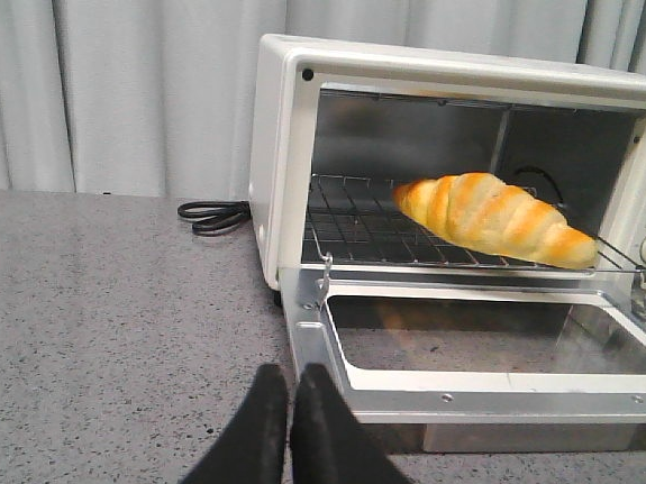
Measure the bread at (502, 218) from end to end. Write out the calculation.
Real size ≈ 15.1 cm
Edges: (398, 187), (595, 246)
Apparent size = √((595 − 398)² + (246 − 187)²) = 206 px
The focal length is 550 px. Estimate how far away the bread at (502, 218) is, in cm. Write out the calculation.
Depth = focal length × real size ÷ apparent size = 550 × 15.1 ÷ 206 = 40.3 cm
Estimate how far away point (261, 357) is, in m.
0.40
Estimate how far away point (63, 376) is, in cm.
35.5
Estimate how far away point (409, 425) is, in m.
0.31
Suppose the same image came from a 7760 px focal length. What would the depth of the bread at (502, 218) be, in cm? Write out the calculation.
Depth = focal length × real size ÷ apparent size = 7760 × 15.1 ÷ 206 = 568.8 cm
